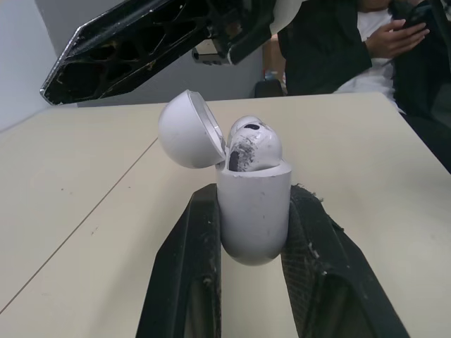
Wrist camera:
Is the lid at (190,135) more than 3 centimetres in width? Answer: No
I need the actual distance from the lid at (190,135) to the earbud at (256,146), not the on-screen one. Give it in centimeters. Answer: About 1.7 centimetres
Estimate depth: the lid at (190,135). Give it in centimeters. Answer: About 7.2 centimetres
